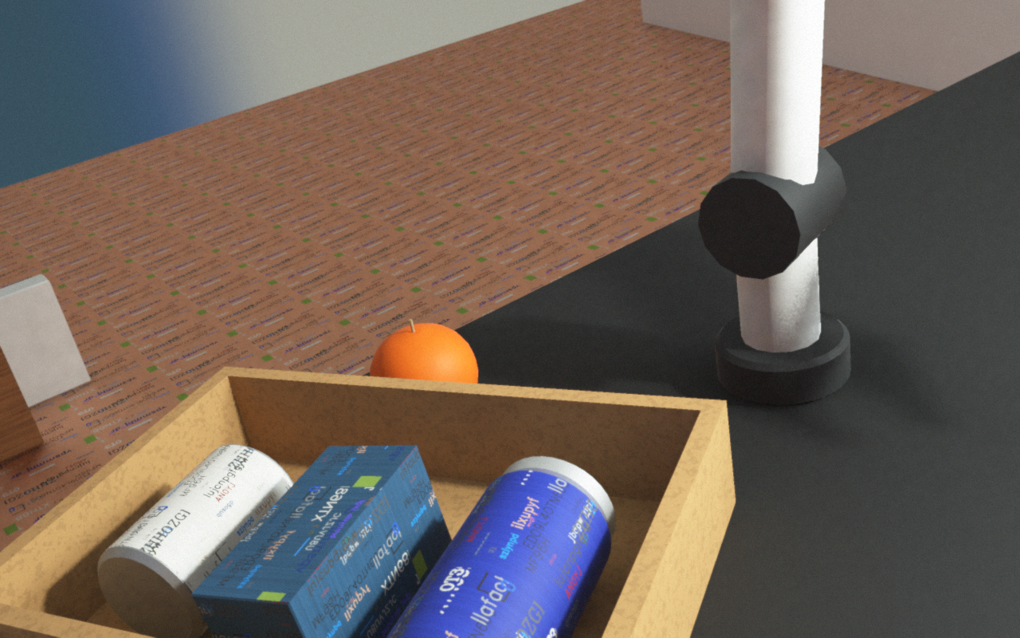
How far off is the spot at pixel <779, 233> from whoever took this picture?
25.6 in
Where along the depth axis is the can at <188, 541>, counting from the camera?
22.5 in
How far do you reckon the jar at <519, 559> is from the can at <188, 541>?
8.1 in
